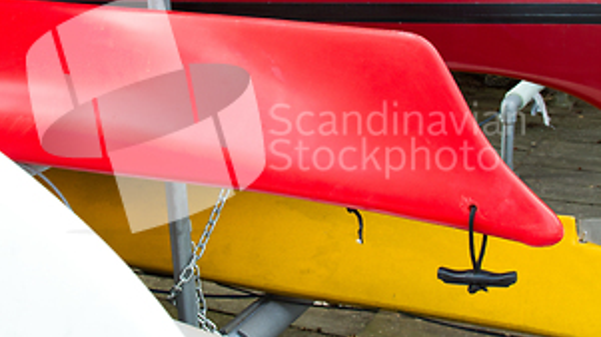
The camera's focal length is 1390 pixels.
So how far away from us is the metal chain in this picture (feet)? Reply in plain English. It's 8.6 feet away.
